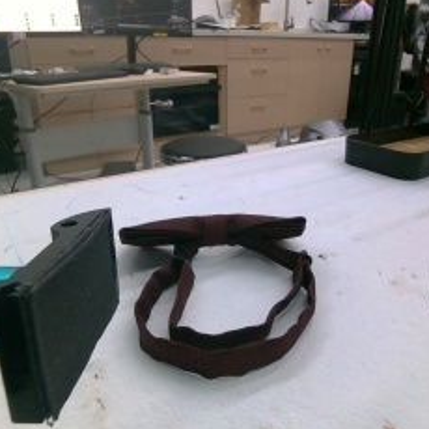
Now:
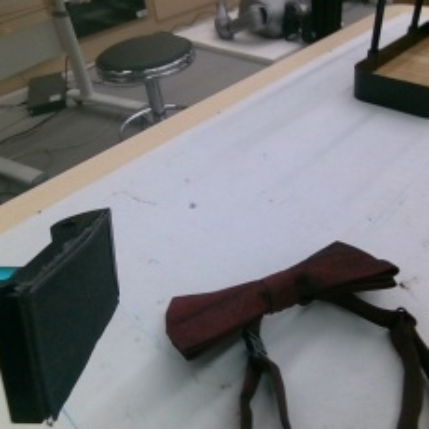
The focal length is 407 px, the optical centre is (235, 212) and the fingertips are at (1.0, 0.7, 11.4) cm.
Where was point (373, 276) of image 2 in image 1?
[284, 222]
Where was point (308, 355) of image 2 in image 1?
[223, 277]
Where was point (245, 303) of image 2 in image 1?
[182, 224]
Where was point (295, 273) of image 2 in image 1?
[228, 216]
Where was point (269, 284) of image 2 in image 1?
[205, 219]
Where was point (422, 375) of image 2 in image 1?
[301, 290]
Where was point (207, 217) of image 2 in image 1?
[189, 204]
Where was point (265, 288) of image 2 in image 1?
[201, 220]
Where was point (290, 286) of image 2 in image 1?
[221, 223]
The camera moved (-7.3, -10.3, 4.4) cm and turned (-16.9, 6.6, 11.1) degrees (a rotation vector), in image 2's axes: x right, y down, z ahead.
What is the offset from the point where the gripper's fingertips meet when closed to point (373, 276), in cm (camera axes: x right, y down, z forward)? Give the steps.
Match in image 1: (284, 222)
Lens distortion: small
With the camera's turn undone = (284, 222) rotated by (16.9, -6.6, -11.1) degrees = (227, 95)
Shift in y = 95 - 276 = -181 px
Pixels from centre = 95 - 212 = -117 px
Depth = (focal length * move down - pixels from centre * move ahead) / shift = (407 * (-10.3) - (-117) * 4.4) / (-181) = (-4192.1 - (-514.8)) / (-181) = -3677.3 / (-181) = 20.3 cm
Right of the camera = (x - centre x) * depth / focal length = (373 - 235) * 20.3 / 407 = 6.9 cm
Down from the camera = (y - centre y) * depth / focal length = (276 - 212) * 20.3 / 407 = 3.2 cm
From the fingertips = (right, down, depth) - fingertips = (6.9, 3.2, 20.3) - (1.0, 0.7, 11.4) = (5.9, 2.5, 8.9) cm
Between the fingers? no
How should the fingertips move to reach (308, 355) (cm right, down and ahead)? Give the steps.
Match in image 1: (223, 277)
Lens distortion: small
With the camera's turn undone = (223, 277) rotated by (16.9, -6.6, -11.1) degrees = (177, 162)
Shift in y = 162 - 355 = -193 px
Pixels from centre = 162 - 212 = -50 px
Depth = (focal length * move down - pixels from centre * move ahead) / shift = (407 * (-10.3) - (-50) * 4.4) / (-193) = (-4192.1 - (-220)) / (-193) = -3972.1 / (-193) = 20.6 cm
Right of the camera = (x - centre x) * depth / focal length = (308 - 235) * 20.6 / 407 = 3.7 cm
Down from the camera = (y - centre y) * depth / focal length = (355 - 212) * 20.6 / 407 = 7.2 cm
From the fingertips = (right, down, depth) - fingertips = (3.7, 7.2, 20.6) - (1.0, 0.7, 11.4) = (2.7, 6.5, 9.2) cm
Between the fingers? no
